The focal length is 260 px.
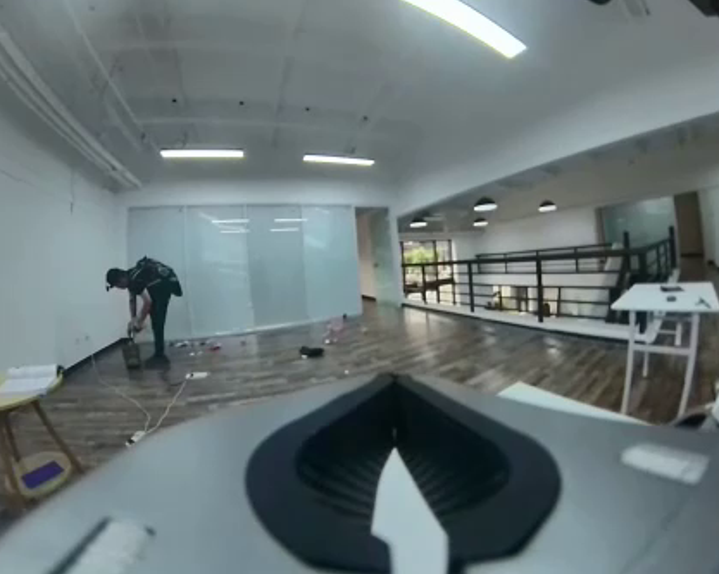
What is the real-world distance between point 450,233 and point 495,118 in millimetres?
2785

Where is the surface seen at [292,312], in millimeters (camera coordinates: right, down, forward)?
(-1156, 454, 4500)

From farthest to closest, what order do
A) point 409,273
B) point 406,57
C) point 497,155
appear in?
point 409,273 > point 497,155 > point 406,57

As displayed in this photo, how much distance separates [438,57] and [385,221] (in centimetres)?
327.4

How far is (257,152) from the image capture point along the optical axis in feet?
13.332

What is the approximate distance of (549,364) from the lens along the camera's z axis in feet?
6.408

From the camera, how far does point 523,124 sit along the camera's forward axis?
2.377 metres

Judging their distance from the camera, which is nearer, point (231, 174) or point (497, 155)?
point (497, 155)

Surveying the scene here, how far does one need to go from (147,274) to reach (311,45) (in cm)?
312.7

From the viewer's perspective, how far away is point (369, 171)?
4914mm

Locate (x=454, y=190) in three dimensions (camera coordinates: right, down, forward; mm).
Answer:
(1461, -1486, 3689)

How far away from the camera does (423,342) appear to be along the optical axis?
3.097m

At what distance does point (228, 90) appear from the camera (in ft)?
8.703

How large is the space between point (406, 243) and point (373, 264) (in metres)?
0.999

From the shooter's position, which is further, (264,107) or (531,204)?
(531,204)

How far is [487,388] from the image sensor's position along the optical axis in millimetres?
1814

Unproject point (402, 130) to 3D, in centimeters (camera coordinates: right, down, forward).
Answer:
(72.6, -276.3, 405.8)

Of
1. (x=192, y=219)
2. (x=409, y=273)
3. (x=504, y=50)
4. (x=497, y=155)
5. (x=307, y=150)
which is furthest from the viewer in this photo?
(x=409, y=273)

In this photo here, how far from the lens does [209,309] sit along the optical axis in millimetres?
3979

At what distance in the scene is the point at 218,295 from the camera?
13.207ft

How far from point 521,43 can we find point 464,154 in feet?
7.122

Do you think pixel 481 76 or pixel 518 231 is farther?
pixel 518 231

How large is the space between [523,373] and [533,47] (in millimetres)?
3465
